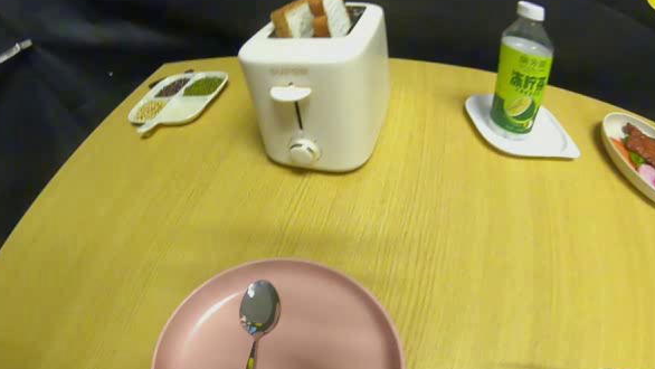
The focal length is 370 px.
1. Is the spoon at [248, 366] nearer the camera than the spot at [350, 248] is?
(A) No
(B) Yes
(B)
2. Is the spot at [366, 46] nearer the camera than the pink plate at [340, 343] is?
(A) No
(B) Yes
(A)
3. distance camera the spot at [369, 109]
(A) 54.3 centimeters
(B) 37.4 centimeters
(B)
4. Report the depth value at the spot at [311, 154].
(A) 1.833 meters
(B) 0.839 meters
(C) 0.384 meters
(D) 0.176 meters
(C)
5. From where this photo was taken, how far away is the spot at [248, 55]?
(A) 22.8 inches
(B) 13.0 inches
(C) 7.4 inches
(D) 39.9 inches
(B)
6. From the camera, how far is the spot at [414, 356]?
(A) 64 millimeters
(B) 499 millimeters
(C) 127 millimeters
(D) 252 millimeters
(D)
